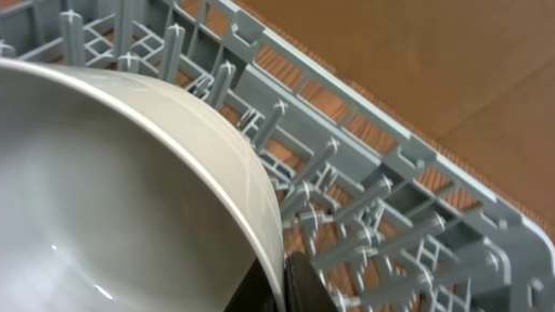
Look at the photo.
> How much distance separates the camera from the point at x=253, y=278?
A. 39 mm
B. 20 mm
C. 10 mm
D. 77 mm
D
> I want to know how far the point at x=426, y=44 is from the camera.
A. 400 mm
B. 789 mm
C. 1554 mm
A
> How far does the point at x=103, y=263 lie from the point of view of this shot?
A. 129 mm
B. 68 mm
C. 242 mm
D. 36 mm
A
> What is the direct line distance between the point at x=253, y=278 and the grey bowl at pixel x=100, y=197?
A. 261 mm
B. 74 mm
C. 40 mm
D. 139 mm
B
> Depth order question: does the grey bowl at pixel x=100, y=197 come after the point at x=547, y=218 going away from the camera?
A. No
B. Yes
A
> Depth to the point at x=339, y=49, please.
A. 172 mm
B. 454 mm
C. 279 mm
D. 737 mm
B
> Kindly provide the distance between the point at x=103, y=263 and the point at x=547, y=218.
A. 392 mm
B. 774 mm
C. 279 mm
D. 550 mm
D
